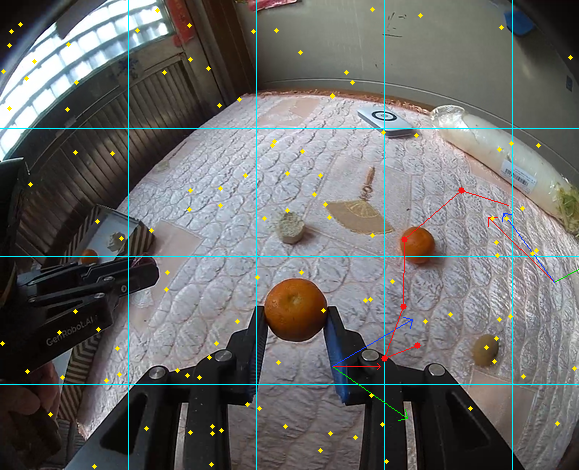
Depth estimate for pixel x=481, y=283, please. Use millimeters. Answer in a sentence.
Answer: The scene depth at pixel x=481, y=283 is 152 mm.
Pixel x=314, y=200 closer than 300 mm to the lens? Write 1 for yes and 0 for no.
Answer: 1
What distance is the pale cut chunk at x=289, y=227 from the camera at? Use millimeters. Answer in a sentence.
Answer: The depth of the pale cut chunk at x=289, y=227 is 208 mm.
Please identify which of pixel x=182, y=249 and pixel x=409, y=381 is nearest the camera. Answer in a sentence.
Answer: In this photo, of pixel x=182, y=249 and pixel x=409, y=381, the one closer to the camera is pixel x=409, y=381.
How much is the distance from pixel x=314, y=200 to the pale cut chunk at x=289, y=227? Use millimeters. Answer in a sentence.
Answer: The straight-line distance between pixel x=314, y=200 and the pale cut chunk at x=289, y=227 is 54 mm.
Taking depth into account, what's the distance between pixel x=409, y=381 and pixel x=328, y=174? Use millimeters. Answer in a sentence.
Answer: The distance separating pixel x=409, y=381 and pixel x=328, y=174 is roughly 243 mm.
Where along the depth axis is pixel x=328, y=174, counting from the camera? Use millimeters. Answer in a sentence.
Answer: Relative to the camera, pixel x=328, y=174 sits at a depth of 258 mm.
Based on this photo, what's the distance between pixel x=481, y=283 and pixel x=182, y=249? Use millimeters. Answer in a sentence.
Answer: Pixel x=481, y=283 and pixel x=182, y=249 sit about 320 mm from each other.
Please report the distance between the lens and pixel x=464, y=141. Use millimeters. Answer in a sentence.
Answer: In camera coordinates, pixel x=464, y=141 has a depth of 219 mm.
